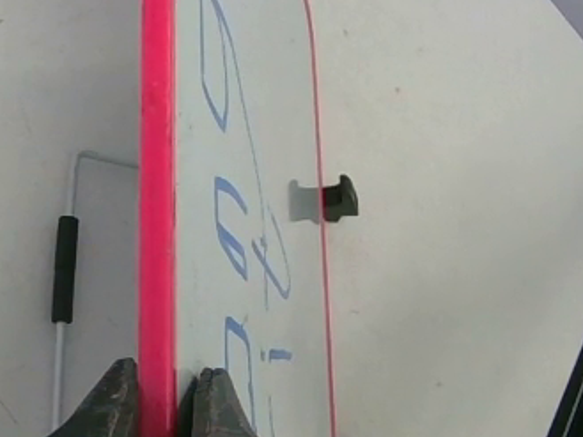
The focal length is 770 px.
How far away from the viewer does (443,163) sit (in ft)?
1.818

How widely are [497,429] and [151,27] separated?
1.407ft

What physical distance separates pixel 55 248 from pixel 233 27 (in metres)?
0.197

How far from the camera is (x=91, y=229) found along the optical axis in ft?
1.256

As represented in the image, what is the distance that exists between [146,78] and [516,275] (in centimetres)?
46.3

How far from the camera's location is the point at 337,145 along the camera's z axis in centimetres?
50.1

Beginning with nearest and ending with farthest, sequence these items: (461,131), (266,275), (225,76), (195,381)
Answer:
(195,381)
(225,76)
(266,275)
(461,131)

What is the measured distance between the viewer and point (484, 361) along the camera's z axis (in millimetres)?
516

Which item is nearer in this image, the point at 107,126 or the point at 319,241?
the point at 107,126

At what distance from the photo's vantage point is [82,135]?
397mm

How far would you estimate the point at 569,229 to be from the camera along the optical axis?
0.616 meters

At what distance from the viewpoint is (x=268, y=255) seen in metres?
0.242

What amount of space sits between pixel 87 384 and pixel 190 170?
0.231 meters

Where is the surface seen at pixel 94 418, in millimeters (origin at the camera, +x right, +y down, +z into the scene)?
(-28, 29, 106)

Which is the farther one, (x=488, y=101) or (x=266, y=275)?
(x=488, y=101)

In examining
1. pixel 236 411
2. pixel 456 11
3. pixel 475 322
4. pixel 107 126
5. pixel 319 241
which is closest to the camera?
pixel 236 411

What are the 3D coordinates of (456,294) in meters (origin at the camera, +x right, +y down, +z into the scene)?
(0.107, 0.051, 0.520)

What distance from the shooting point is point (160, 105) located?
141mm

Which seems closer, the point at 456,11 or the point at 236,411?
the point at 236,411

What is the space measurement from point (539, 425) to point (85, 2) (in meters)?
0.396

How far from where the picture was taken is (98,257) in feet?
1.246

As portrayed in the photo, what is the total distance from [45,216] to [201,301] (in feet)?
0.799

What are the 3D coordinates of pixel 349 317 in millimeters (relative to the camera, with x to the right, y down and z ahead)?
(34, 60, 461)
